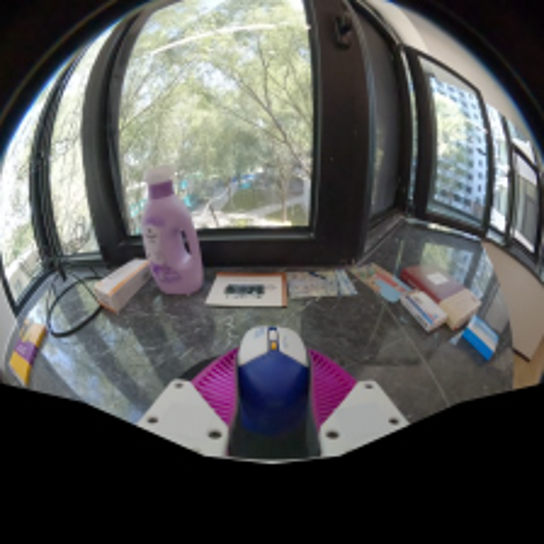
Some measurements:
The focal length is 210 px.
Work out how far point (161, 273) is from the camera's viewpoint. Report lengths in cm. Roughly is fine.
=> approximately 41 cm
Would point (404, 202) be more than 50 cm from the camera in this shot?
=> yes
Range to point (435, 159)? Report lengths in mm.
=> approximately 718 mm
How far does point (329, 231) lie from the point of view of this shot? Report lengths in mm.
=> approximately 469 mm
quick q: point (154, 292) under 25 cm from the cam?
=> no
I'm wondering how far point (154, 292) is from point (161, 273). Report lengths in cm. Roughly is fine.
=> approximately 7 cm
